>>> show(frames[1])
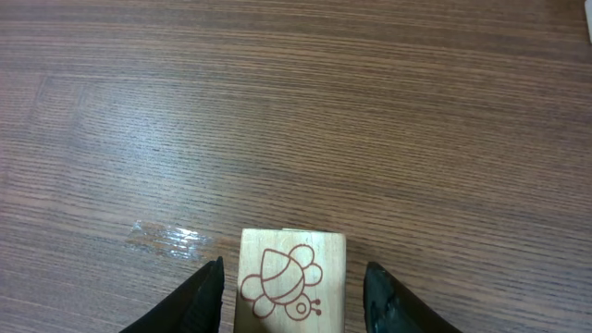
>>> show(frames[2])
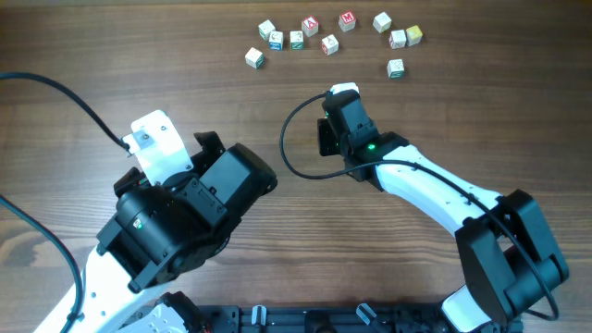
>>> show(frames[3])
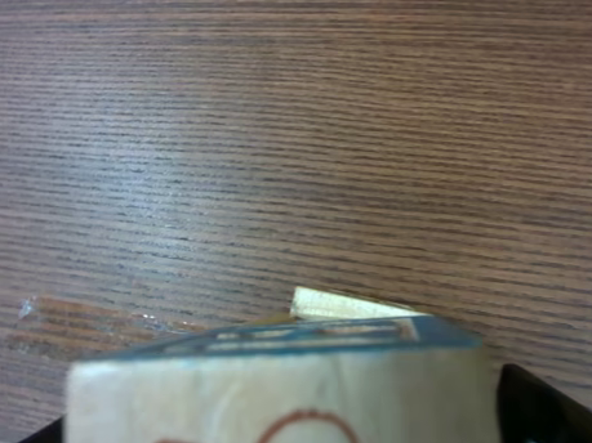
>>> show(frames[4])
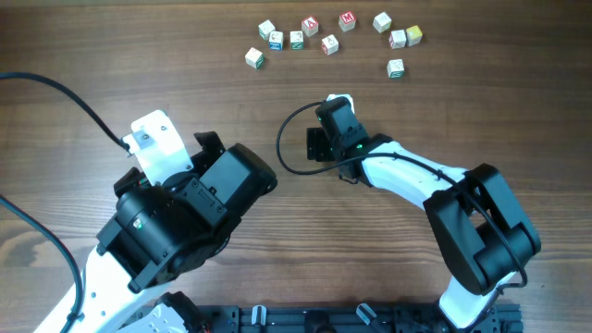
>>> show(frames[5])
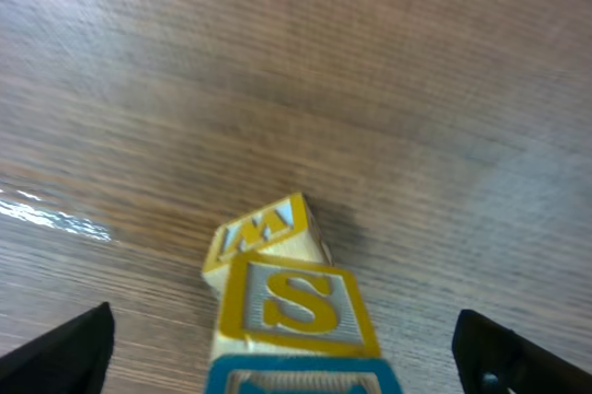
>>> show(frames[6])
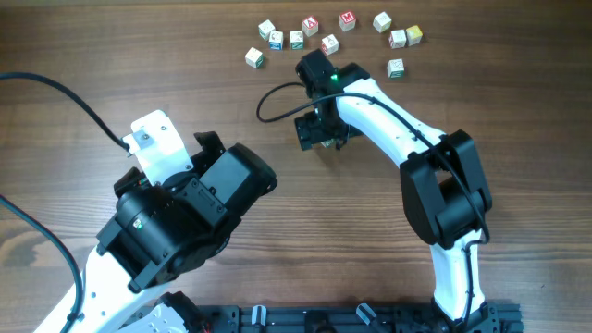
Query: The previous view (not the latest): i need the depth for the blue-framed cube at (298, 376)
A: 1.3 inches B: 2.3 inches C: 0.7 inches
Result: B: 2.3 inches
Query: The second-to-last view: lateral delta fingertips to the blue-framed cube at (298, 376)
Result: Right: 0.1 inches.
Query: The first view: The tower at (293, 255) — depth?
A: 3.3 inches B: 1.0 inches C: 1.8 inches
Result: A: 3.3 inches
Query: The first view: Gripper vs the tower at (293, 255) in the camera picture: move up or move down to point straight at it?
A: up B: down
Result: A: up
